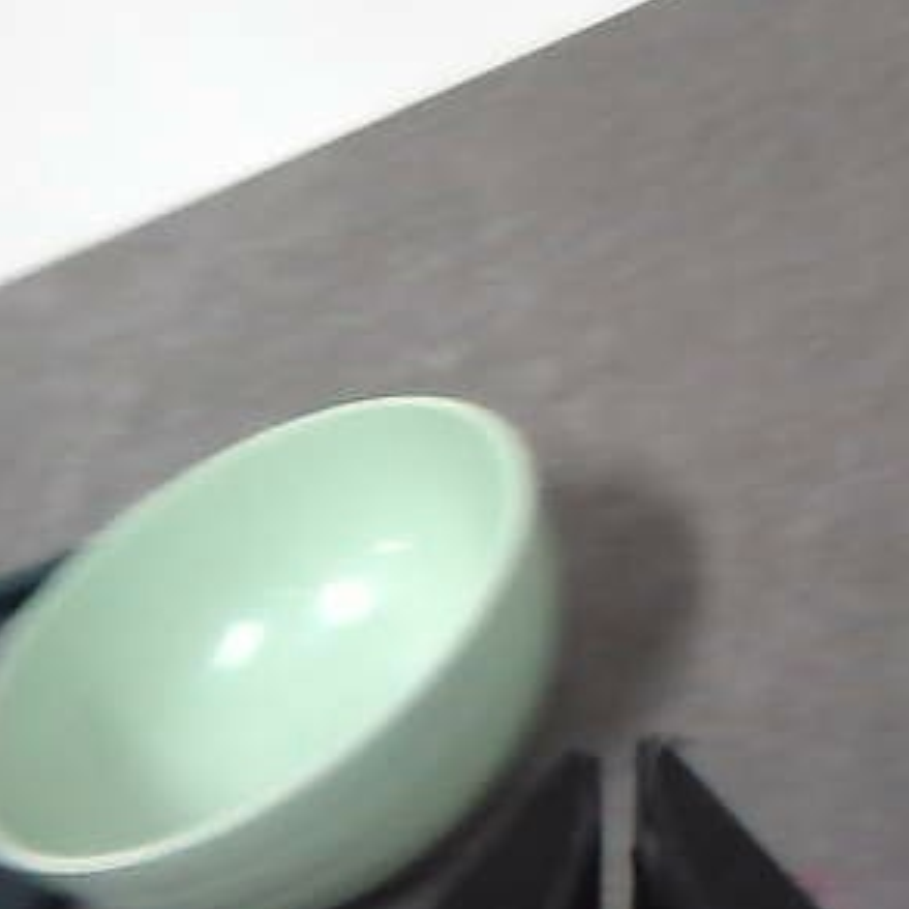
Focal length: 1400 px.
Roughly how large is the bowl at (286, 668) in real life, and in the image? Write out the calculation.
Actual size ≈ 12.2 cm
Opposite edges: (42, 879), (532, 459)
Size in the image = √((532 - 42)² + (879 - 459)²) = 645 px
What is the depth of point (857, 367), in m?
0.372
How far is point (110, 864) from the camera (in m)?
0.249
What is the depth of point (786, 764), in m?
0.277
